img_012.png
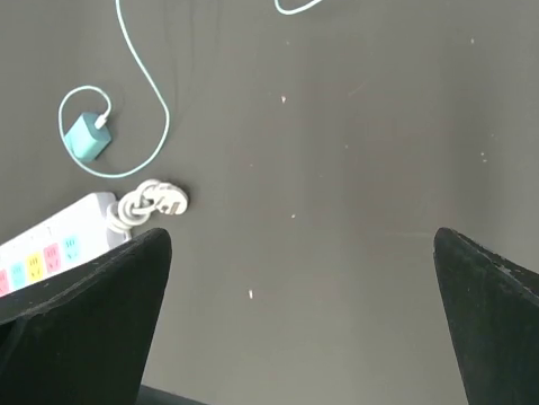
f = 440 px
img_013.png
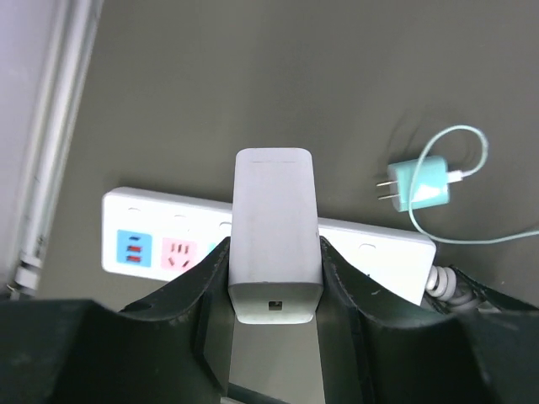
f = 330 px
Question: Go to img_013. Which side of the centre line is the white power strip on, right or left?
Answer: left

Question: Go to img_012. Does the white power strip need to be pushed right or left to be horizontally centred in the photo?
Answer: right

